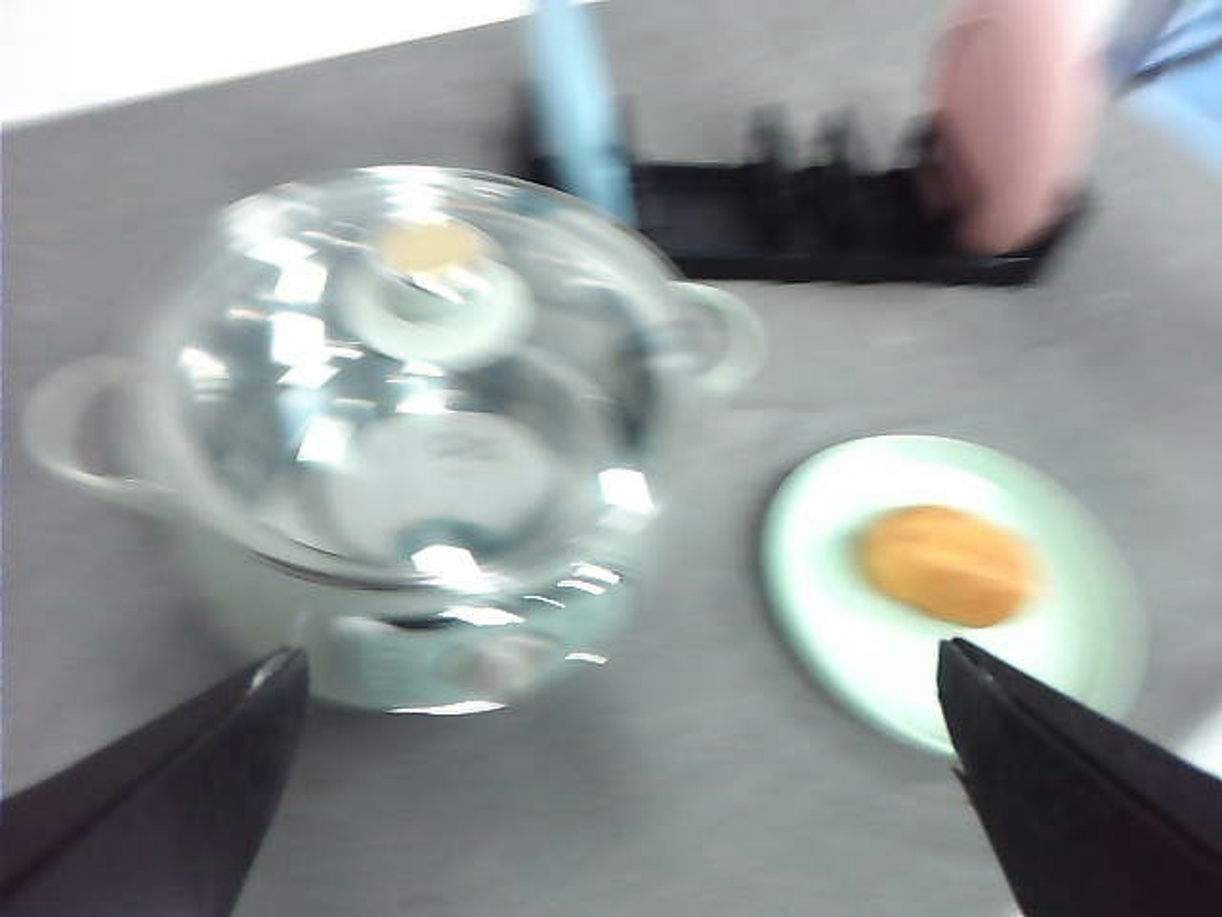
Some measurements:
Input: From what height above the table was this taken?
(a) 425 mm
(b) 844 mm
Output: (a) 425 mm
